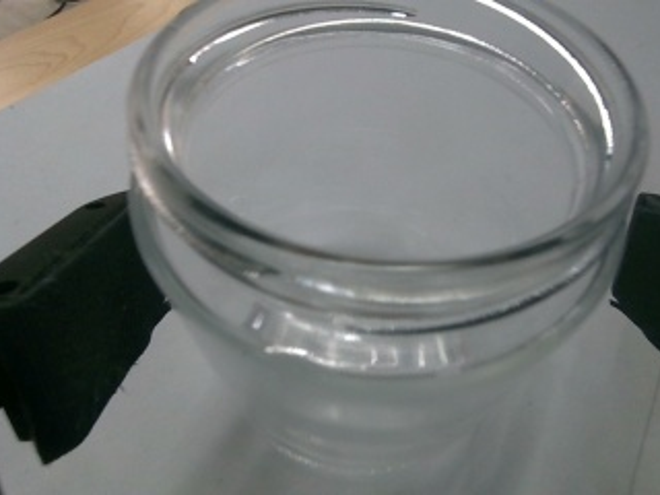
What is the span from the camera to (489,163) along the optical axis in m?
0.205

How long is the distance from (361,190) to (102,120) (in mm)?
132

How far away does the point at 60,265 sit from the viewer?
0.066 meters

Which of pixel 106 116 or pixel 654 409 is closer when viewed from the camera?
pixel 654 409

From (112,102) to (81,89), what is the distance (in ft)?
0.069

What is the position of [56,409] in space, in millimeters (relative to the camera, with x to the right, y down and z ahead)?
(-38, 23, 65)

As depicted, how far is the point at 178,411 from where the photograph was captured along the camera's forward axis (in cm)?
14.3

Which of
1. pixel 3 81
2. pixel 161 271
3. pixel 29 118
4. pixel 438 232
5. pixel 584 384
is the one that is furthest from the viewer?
pixel 3 81

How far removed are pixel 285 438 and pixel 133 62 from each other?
0.219m

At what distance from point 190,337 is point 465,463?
98 mm

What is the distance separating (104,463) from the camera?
13.5 cm

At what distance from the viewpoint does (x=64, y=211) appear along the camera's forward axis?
0.191 m

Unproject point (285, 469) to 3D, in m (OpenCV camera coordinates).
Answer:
(-0.013, 0.065, 0.133)

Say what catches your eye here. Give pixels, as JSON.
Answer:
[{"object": "jar", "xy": [380, 341]}]

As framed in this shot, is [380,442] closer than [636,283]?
No

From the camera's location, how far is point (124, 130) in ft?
0.717

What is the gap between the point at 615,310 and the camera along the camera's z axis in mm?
161

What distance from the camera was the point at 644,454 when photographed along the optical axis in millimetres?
131
